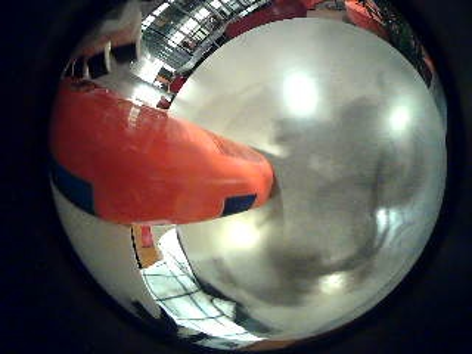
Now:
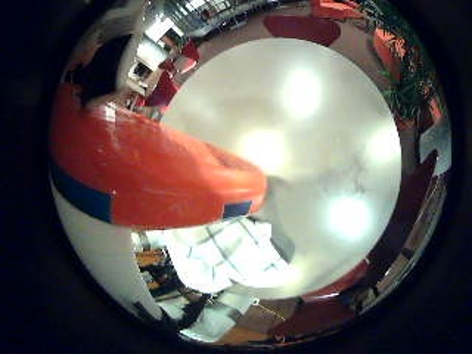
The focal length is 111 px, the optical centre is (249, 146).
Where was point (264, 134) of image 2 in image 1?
hidden
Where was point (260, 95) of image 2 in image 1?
[206, 117]
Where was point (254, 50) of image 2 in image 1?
[210, 64]
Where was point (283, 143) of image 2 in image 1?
hidden
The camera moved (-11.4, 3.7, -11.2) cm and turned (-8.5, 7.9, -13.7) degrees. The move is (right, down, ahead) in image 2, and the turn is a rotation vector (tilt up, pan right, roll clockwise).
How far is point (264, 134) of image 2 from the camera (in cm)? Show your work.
Match in image 1: hidden, so can't triangulate
Depth by eye ≈ 24.7 cm
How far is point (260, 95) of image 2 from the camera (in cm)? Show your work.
Match in image 1: (206, 117)
Lens distortion: small
Without the rotation = (206, 117) rotated by (8.5, -7.9, 13.7) degrees = (196, 83)
Disparity in x = 196 - 260 = -64 px
Pixels from centre = 196 - 249 = -53 px
Depth = (focal length * move right - pixels from centre * move ahead) / disparity = (111 * (-11.4) - (-53) * (-11.2)) / (-64) = (-1265.4 - 593.6) / (-64) = -1859 / (-64) = 29.0 cm
